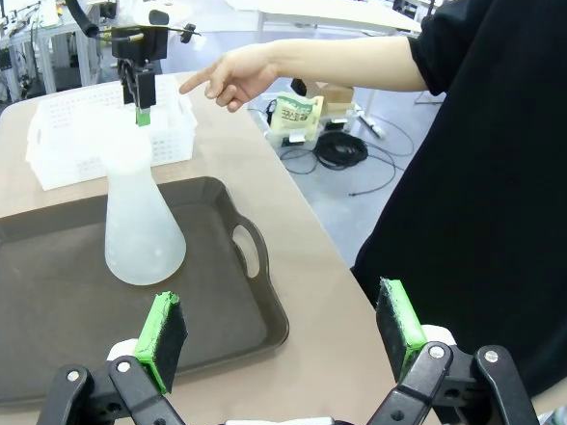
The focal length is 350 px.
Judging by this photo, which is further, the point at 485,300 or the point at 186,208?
the point at 186,208

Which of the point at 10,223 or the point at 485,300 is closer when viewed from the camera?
the point at 485,300

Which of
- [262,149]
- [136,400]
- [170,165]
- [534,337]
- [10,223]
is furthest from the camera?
[262,149]

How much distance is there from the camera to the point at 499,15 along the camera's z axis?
26.5 centimetres

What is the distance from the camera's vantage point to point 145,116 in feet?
1.649

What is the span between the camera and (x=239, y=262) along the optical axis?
1.460ft

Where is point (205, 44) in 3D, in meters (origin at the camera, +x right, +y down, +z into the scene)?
(-0.842, -1.841, 3.480)

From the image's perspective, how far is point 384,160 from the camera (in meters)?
2.201

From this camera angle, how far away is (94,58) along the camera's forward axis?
2.306 meters

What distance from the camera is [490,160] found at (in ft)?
0.978

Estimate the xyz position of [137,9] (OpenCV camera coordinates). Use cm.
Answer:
(-20.2, -28.5, 40.2)

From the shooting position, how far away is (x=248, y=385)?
1.104ft

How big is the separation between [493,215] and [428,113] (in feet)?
9.783

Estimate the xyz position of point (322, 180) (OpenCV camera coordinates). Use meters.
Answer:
(0.220, -0.179, 1.961)

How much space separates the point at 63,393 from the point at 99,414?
1.6cm

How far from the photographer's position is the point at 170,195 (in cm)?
49.5

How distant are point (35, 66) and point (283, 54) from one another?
8.174 feet

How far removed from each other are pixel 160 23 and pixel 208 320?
0.400 m

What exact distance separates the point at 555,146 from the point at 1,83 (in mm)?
3222

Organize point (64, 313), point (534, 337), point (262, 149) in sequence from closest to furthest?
point (534, 337), point (64, 313), point (262, 149)

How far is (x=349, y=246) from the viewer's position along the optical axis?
1.644 metres

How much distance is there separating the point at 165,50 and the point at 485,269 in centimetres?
52.7

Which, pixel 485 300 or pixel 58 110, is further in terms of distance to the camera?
pixel 58 110
